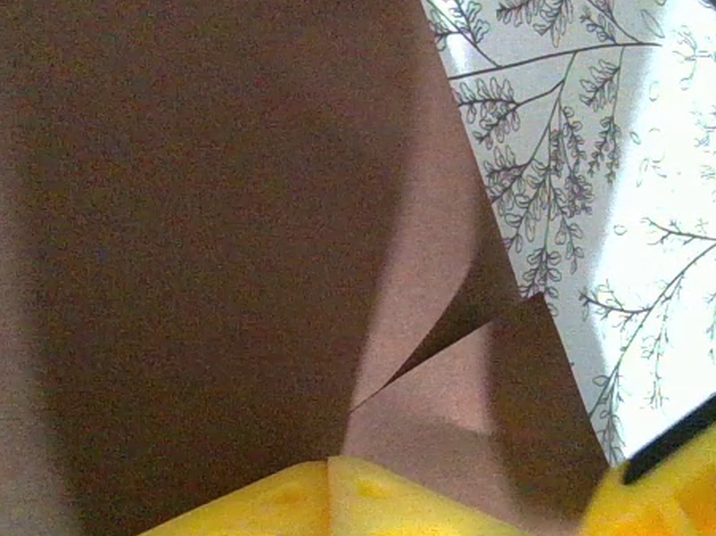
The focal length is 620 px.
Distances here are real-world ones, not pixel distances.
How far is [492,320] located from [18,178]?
3.33 inches

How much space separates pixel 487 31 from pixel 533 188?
1.30 inches

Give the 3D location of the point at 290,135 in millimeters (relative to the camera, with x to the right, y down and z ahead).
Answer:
(-11, -20, 95)

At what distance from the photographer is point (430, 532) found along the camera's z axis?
0.072 metres

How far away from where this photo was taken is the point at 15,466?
0.232 feet

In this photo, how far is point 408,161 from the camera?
0.360 ft

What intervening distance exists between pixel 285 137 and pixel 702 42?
14.2 centimetres

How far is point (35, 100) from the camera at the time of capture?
7.4 centimetres

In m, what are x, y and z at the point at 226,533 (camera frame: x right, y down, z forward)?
(-0.015, 0.031, 0.071)

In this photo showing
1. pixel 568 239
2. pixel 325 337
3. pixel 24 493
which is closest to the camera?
pixel 24 493

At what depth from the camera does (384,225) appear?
0.106 m

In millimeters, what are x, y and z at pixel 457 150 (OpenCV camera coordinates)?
(18, -22, 117)

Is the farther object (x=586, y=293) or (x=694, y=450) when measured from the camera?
(x=586, y=293)

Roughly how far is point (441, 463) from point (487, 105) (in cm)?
6.8

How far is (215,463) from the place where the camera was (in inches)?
3.40

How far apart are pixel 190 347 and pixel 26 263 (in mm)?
24

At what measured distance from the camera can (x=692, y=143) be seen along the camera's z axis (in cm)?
17.2

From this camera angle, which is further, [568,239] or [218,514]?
[568,239]

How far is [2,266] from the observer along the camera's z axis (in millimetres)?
71

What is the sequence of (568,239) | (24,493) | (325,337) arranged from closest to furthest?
(24,493)
(325,337)
(568,239)

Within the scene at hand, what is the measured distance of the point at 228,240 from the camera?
0.089m

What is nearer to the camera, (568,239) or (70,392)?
(70,392)
